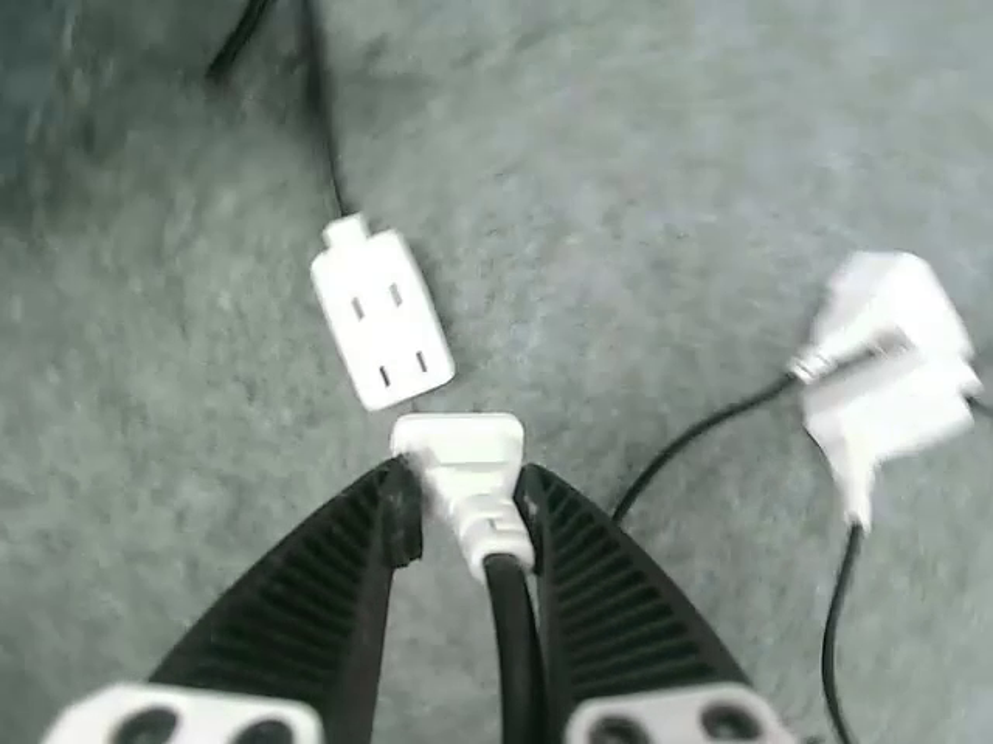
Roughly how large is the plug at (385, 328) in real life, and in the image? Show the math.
True size ≈ 5.8 cm
Edges: (344, 218), (411, 397)
Size in the image = √((411 − 344)² + (397 − 218)²) = 191 px
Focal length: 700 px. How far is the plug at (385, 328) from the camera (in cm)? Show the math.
Distance from the camera = focal length × true size / size in the image = 700 × 5.8 / 191 = 21.3 cm
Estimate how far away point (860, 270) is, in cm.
26.3
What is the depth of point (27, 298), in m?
0.20
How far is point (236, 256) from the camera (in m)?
0.21
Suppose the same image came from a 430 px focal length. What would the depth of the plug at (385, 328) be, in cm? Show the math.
Distance from the camera = focal length × true size / size in the image = 430 × 5.8 / 191 = 13.1 cm
